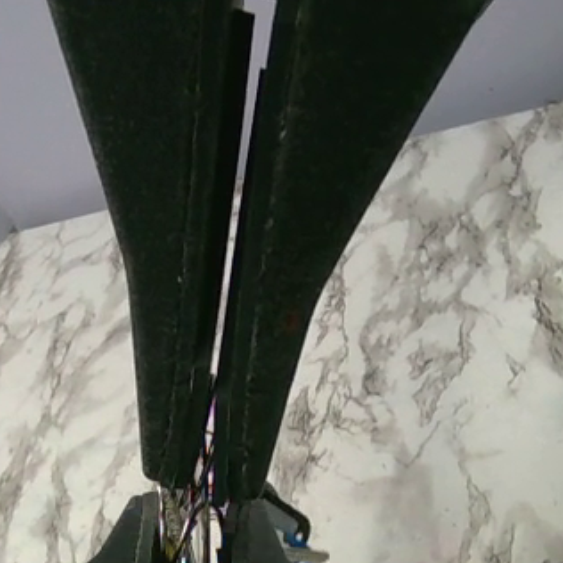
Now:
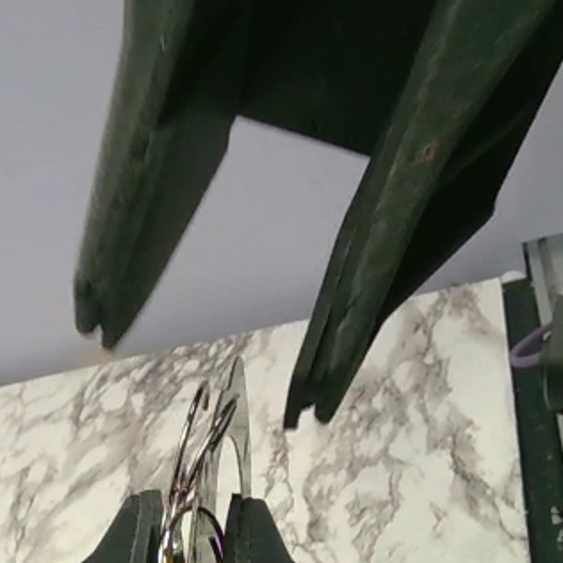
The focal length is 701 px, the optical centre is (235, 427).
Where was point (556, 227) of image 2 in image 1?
out of view
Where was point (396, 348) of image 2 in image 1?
[477, 178]
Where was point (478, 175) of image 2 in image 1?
moved
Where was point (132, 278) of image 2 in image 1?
moved
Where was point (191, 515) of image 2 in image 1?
moved
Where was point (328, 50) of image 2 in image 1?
moved
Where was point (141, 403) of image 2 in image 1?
hidden
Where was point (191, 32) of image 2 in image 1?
moved
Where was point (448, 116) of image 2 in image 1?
moved
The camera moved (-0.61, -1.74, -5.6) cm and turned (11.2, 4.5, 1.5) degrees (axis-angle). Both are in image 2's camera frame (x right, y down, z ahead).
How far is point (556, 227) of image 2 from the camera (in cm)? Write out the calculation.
Match in image 1: out of view, so can't triangulate
Depth by eye: about 68.3 cm
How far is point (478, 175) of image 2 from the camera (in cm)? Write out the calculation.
Match in image 1: it moved, so can't triangulate
Depth by eye: about 14.2 cm
